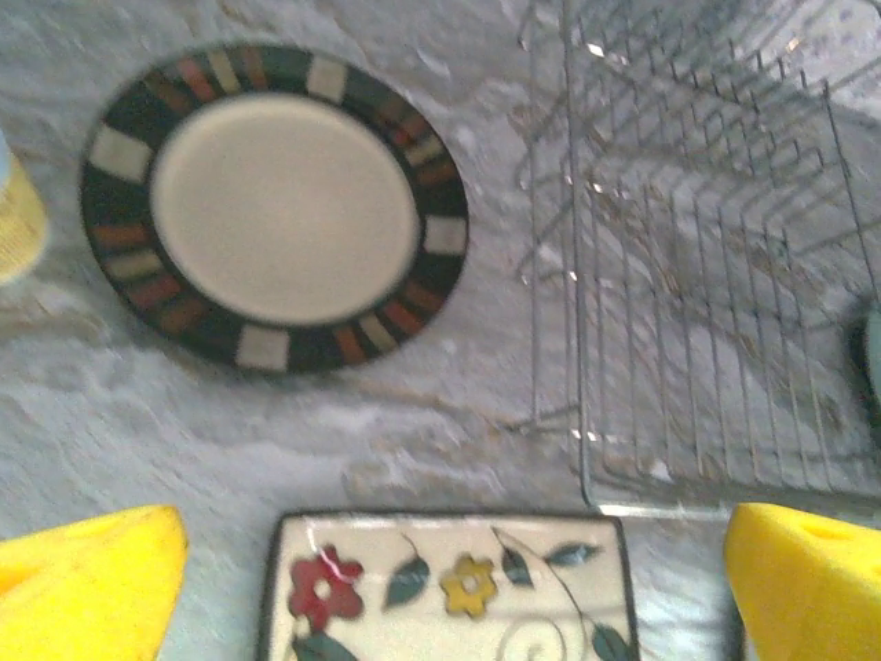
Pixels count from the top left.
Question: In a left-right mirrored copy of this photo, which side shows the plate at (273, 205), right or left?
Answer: right

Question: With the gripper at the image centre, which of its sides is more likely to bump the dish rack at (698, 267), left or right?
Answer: right

